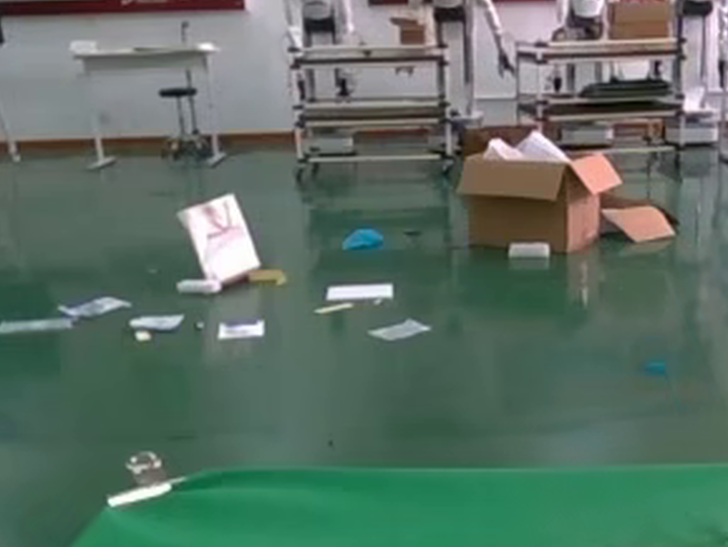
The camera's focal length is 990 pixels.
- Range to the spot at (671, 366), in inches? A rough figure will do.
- Looks like 115 in.
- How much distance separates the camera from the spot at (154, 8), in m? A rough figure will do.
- 6.13 m from the camera.
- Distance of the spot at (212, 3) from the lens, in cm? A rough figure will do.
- About 608 cm from the camera.
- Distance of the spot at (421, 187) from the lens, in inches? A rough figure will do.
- The depth is 214 in.
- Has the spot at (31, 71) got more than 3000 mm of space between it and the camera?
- Yes
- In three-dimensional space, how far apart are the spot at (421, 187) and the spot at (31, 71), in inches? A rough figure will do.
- About 99 in, straight-line.
